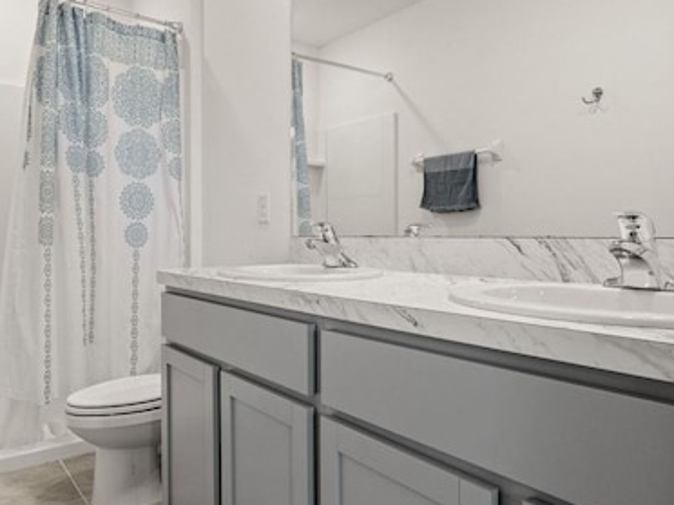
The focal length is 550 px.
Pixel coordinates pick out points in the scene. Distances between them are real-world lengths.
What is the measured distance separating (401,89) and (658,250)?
2.80ft

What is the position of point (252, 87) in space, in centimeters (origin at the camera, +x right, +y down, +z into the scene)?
(-35, -68, 225)

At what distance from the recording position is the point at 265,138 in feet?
7.19

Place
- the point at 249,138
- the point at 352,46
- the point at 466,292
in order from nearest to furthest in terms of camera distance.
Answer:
the point at 466,292 < the point at 352,46 < the point at 249,138

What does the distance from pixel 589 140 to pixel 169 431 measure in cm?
140

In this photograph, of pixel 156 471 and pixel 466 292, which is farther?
pixel 156 471

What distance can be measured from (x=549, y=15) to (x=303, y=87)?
928 millimetres

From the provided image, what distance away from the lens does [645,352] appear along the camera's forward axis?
1.90 ft

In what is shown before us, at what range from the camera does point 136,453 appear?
79.0 inches

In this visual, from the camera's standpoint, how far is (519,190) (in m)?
1.35

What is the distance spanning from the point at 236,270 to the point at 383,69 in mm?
766

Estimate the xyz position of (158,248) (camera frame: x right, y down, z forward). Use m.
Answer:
(-0.85, -0.02, 2.59)

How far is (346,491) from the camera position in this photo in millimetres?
981

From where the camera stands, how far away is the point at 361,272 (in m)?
1.61

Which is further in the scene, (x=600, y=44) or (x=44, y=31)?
(x=44, y=31)

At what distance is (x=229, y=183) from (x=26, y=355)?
3.67ft

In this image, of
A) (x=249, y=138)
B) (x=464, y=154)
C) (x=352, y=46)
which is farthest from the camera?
(x=249, y=138)

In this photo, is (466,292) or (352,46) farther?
(352,46)

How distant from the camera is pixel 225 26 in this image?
7.93ft

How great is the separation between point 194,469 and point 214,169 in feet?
4.70

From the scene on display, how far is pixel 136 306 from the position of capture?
8.34 ft

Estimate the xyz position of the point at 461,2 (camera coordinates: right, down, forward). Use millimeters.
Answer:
(331, -670, 1477)

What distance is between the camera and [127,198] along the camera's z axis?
8.21ft
